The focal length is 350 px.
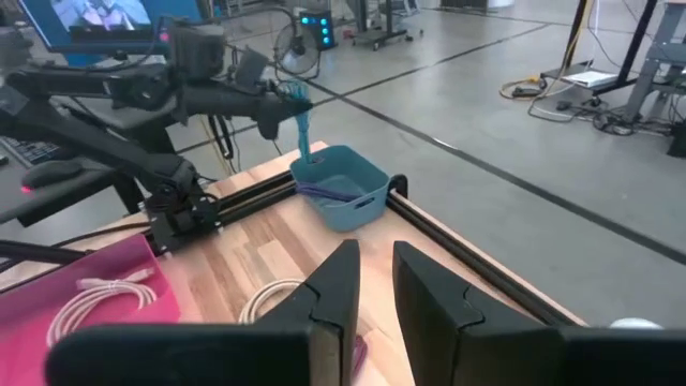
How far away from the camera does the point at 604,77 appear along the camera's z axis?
296.3cm

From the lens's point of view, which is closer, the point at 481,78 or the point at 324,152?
the point at 324,152

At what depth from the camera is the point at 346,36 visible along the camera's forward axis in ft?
18.60

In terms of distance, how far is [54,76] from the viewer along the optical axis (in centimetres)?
52.7

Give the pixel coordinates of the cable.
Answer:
[303,135]

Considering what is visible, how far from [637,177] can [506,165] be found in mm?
738

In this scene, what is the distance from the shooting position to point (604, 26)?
13.053 ft

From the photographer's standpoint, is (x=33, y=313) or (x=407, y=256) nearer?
(x=407, y=256)

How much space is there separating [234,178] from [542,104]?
10.075 feet

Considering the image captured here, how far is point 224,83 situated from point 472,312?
0.56 metres

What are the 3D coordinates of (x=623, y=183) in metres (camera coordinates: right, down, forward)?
(1.694, -0.062, 2.091)

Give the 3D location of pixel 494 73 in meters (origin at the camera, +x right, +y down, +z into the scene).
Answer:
(1.651, -1.304, 3.770)

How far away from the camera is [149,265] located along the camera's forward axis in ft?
2.14

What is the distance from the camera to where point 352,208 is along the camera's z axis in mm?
651

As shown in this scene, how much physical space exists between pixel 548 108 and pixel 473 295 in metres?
3.47

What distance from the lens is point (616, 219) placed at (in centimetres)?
185.8

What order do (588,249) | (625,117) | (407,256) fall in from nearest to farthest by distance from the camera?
(407,256) → (588,249) → (625,117)

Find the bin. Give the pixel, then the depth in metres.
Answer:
[342,188], 0.794 metres

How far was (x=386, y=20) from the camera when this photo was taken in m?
5.30
